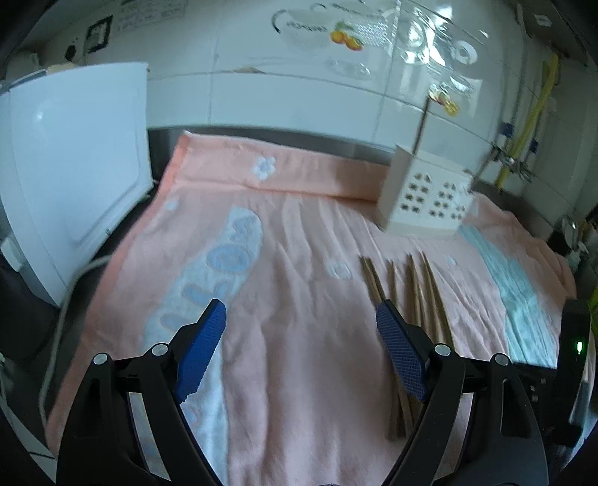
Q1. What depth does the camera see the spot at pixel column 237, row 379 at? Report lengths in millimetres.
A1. Roughly 162 millimetres.

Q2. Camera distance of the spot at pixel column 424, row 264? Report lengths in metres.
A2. 0.324 metres, roughly.

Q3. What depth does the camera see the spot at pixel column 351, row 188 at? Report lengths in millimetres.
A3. Roughly 435 millimetres.

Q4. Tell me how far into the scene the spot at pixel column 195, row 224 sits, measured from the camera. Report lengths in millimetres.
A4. The camera is 316 millimetres from the spot at pixel column 195, row 224.

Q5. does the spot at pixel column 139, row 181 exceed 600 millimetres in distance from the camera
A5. No

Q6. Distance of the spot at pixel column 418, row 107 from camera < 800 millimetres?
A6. Yes

